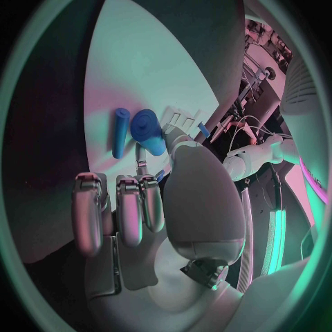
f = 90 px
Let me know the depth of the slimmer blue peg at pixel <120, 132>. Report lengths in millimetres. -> 84 mm.
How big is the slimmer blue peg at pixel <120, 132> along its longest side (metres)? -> 0.05 m.
